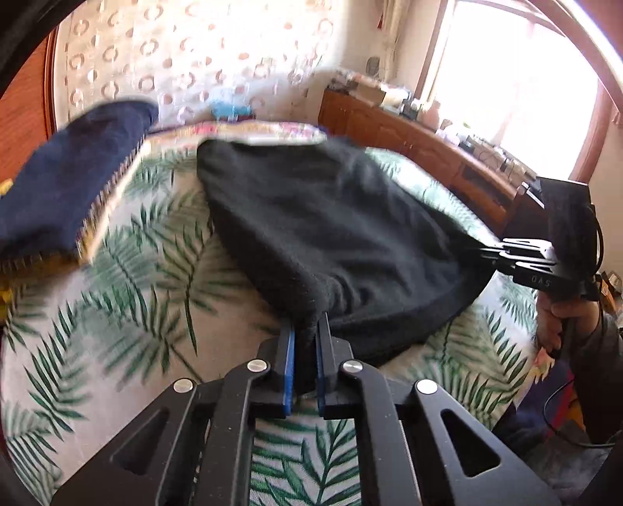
Input: From where this photo was taken, how far away is point [145, 306]? (Unit: cm) Tell me briefly.
Output: Depth: 13.9 cm.
Input: Need the farther of the black garment at [331, 218] and the wooden cabinet at [409, 144] from the camera. Answer in a sentence.
Output: My answer is the wooden cabinet.
Input: Give me the range from the camera to the palm-leaf sheet at [117, 273]. (Unit: cm) Answer in a sentence.
Output: It's about 14.9 cm away.
Input: Could you figure out which of point [427, 217] and point [344, 380] is farther away? Tell me briefly.
Output: Looks like point [427, 217].
